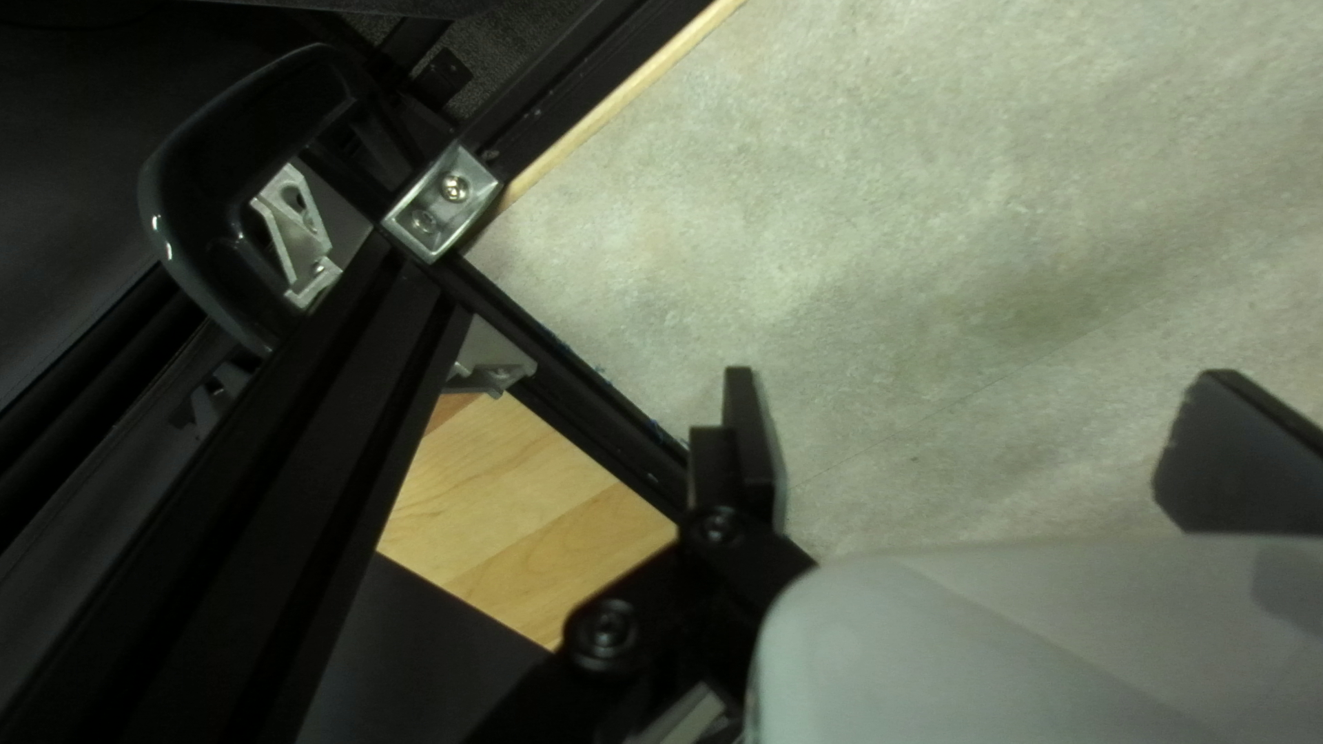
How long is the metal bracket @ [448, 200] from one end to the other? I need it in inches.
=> My estimate is 1.3 in.
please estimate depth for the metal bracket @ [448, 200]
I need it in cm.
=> Looks like 23.1 cm.
